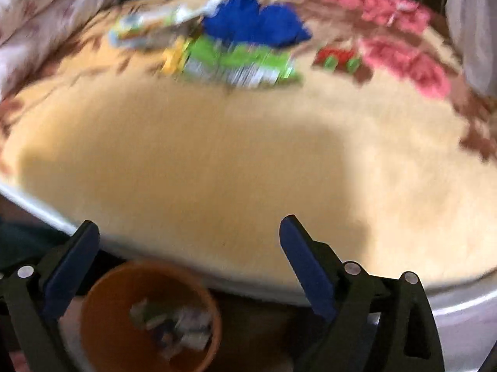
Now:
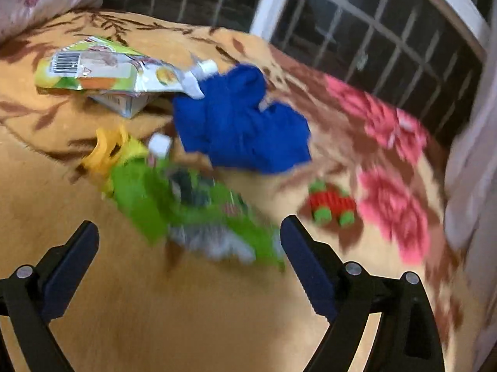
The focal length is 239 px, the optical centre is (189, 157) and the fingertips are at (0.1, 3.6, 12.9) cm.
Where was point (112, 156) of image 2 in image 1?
[176, 60]
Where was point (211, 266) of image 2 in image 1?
[253, 91]
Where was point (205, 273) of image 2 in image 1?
[249, 94]
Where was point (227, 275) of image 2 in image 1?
[264, 92]
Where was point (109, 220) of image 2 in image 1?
[186, 85]
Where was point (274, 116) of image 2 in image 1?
[269, 11]
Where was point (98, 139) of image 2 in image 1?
[164, 60]
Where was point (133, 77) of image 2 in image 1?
[173, 15]
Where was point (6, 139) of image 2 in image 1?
[101, 80]
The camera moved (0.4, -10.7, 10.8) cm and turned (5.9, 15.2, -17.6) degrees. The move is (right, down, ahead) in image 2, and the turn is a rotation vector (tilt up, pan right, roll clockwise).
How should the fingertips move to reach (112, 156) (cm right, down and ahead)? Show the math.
In image 1: (176, 60)
Lens distortion: too large to triangulate
Depth ≈ 20.1 cm
Right of the camera ≈ -6.7 cm
Down from the camera ≈ -0.1 cm
From the fingertips = (right, down, depth) - fingertips = (-6.7, -0.1, 20.1) - (0.1, 3.6, 12.9) = (-6.8, -3.7, 7.2) cm
Is that point where the fingertips would close? no
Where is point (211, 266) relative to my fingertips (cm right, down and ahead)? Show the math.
In image 1: (253, 91)
Lens distortion: too large to triangulate
Depth ≈ 15.0 cm
Right of the camera ≈ 1.5 cm
Down from the camera ≈ 7.4 cm
From the fingertips = (right, down, depth) - fingertips = (1.5, 7.4, 15.0) - (0.1, 3.6, 12.9) = (1.4, 3.8, 2.1) cm
Is that point where the fingertips would close? no
